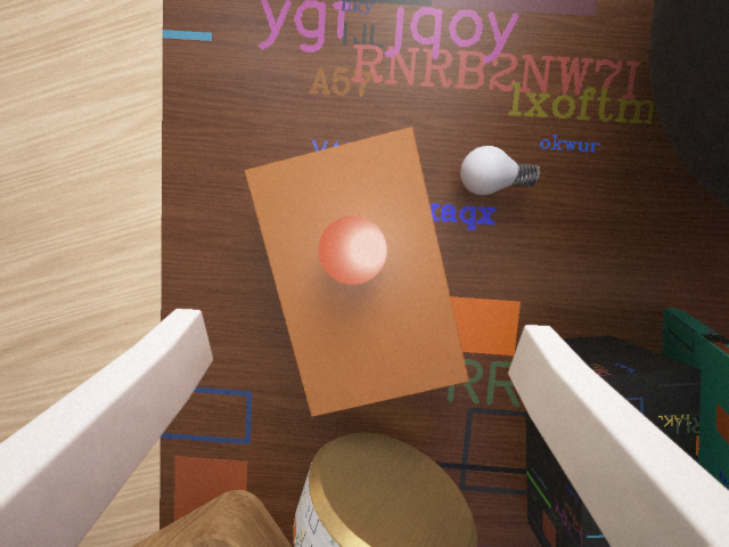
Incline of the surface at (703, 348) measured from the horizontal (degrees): 60
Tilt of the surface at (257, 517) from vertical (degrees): 0
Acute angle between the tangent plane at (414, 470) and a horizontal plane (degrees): 90
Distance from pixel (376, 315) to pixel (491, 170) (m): 0.093
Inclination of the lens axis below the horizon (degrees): 84
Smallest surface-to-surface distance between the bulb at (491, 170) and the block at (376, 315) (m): 0.025
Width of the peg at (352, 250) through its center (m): 0.029
